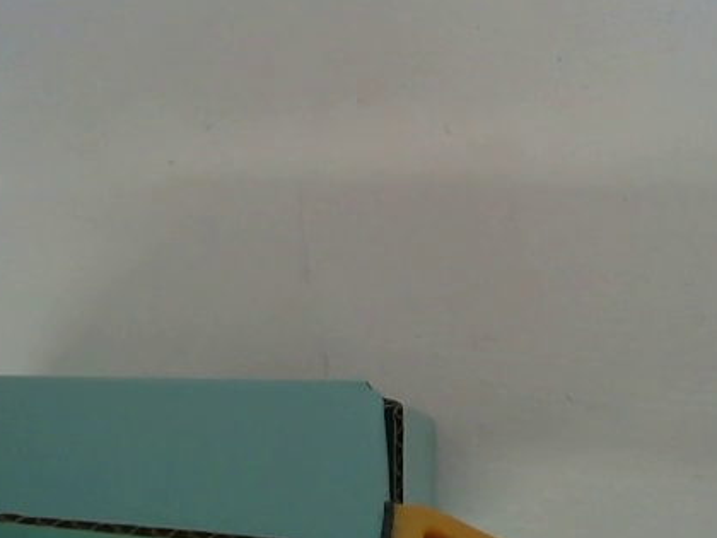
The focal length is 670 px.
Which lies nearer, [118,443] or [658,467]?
[118,443]

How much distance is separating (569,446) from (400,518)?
116 mm

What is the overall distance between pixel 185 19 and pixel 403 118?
104mm

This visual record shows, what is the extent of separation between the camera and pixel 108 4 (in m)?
0.284

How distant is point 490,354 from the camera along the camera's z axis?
0.656 feet

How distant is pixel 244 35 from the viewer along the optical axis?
0.855 feet

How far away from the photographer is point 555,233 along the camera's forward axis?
205 millimetres

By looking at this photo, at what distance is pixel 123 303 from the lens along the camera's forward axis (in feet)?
0.789

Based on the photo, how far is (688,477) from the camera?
0.176 metres

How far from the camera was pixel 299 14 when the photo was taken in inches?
10.08

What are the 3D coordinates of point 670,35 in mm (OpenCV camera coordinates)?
(101, -76, 214)

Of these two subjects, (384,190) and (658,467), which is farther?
(384,190)

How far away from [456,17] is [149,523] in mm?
209

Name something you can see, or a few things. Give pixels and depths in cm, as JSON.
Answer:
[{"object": "paper box", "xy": [113, 453], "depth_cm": 8.1}]

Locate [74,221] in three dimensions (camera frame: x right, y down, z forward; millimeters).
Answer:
(-107, -18, 257)

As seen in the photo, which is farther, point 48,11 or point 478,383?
point 48,11

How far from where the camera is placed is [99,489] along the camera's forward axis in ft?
0.254

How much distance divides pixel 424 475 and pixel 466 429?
0.019 metres
